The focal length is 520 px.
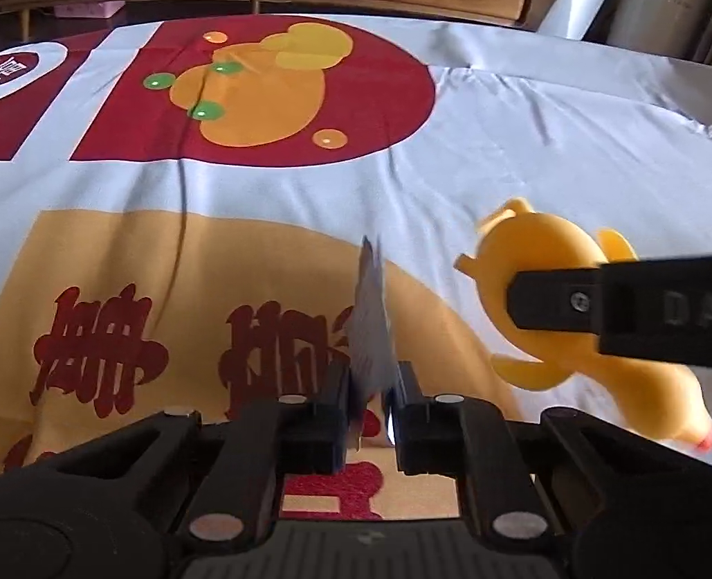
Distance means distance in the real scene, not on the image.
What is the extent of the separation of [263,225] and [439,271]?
78 millimetres

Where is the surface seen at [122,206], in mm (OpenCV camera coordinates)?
(-107, -36, 218)

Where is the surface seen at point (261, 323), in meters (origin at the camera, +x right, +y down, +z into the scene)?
(-0.035, 0.013, 0.189)

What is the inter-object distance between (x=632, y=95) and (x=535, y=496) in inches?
16.73

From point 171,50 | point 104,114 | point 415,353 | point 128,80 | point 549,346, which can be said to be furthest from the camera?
point 171,50

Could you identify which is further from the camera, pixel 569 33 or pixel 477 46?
pixel 569 33

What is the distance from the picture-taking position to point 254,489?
0.221 ft

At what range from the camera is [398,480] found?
154mm

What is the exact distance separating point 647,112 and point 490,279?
29.9 centimetres

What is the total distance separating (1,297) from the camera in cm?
17.6

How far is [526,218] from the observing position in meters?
0.156

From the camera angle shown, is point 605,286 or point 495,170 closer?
point 605,286

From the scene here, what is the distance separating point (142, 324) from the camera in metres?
0.179

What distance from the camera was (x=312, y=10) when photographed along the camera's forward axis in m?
1.402

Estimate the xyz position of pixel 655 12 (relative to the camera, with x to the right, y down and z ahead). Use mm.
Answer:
(953, -860, 1268)

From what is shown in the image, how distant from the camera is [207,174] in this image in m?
0.239

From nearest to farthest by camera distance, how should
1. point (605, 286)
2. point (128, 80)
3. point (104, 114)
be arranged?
point (605, 286) < point (104, 114) < point (128, 80)

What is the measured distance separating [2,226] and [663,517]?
0.845ft

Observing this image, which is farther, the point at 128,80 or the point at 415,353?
the point at 128,80

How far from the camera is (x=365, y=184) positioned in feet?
0.817

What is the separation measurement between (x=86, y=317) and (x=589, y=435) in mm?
172

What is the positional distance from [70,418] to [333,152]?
0.593 ft

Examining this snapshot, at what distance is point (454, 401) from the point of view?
99 mm
